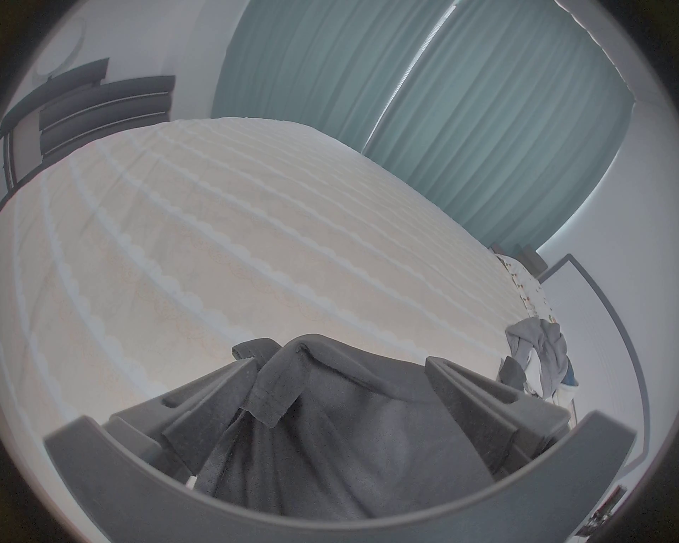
- Under 7.5 inches from the camera, the spot at pixel (214, 129)?
- nope
- Tell me how far into the scene the spot at pixel (438, 264) sits, measured from the camera. Tell me briefly.
- Maybe 16.5 inches.
- Check whether the spot at pixel (239, 213) lies at a greater depth than the spot at pixel (309, 147).
- nope
- Quick one: depth of the spot at pixel (285, 306)? Tell me briefly.
- Somewhere near 7.0 inches.
- how far away is the spot at pixel (239, 213) from the spot at pixel (324, 375)
Tell me briefly.
- About 8.9 inches, straight-line.
- distance from camera to the spot at pixel (435, 407)? Tell me briefly.
- It's about 6.5 inches away.
- How far is the spot at pixel (324, 375) from me, looking through this camera? Tell me briefly.
- The camera is 5.9 inches from the spot at pixel (324, 375).
